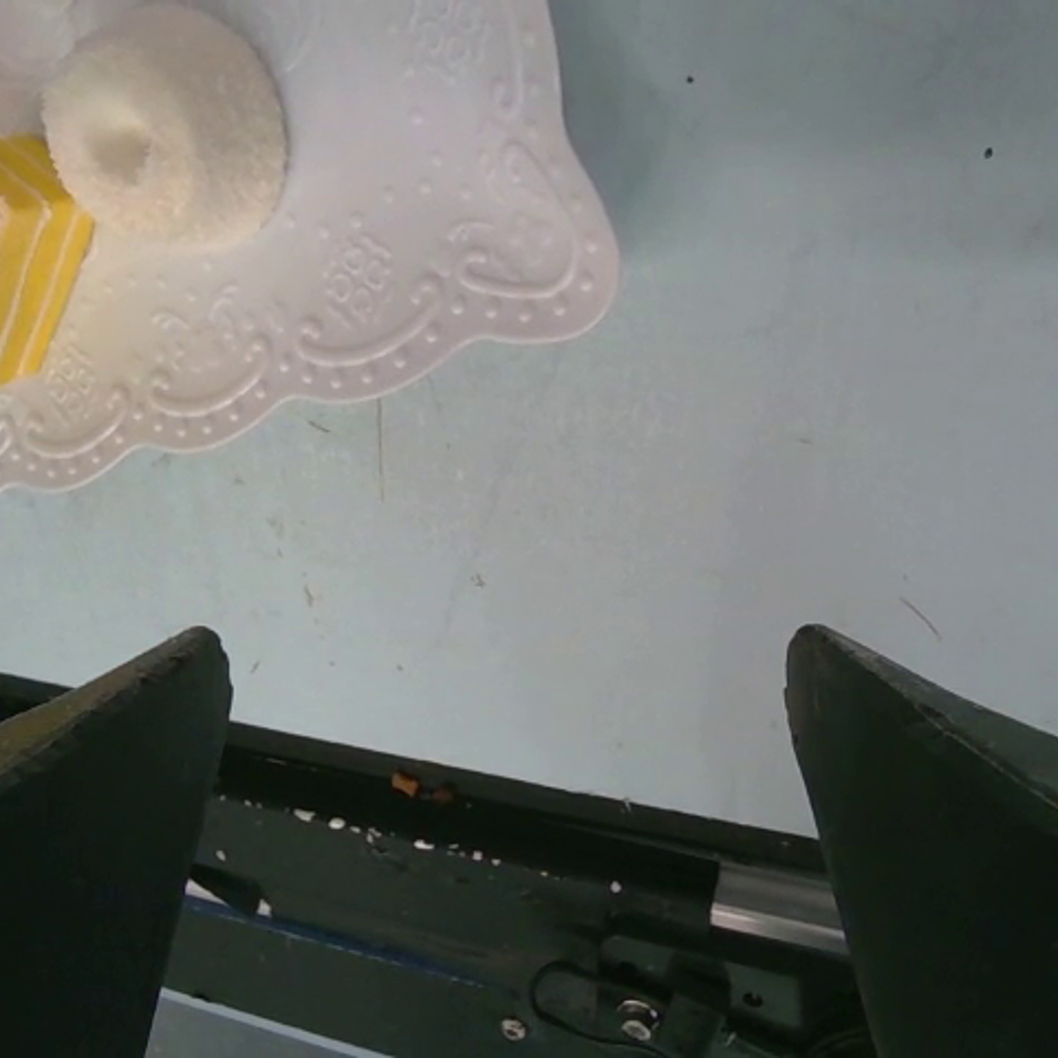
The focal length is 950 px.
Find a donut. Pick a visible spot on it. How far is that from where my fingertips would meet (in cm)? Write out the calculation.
Where the fingertips would meet: pixel (501, 644), depth ~ 14.9 cm
Donut: pixel (164, 111), depth ~ 21.2 cm
Ahead = object depth - fingertip depth = 21.2 - 14.9 = 6.3 cm
Right of the fingertips ~ -7.6 cm
Down from the fingertips ~ -11.2 cm
Total distance = sqrt(ahead**2 + right**2 + down**2) = sqrt(6.3**2 + (-7.6)**2 + (-11.2)**2) = 14.9 cm
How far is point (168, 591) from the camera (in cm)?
31.9
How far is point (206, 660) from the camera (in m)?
0.14
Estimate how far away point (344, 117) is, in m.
0.23
